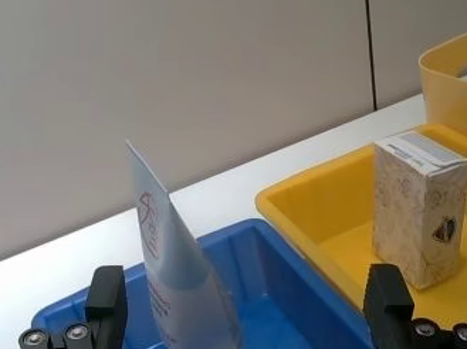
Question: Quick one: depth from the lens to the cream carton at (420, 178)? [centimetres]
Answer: 36.2 cm

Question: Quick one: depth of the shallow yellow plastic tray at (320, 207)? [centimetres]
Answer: 45.6 cm

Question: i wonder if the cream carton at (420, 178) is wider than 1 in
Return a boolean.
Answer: true

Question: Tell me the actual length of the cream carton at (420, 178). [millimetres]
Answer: 110 mm

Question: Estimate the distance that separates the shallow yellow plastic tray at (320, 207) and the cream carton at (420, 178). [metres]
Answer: 0.108 m

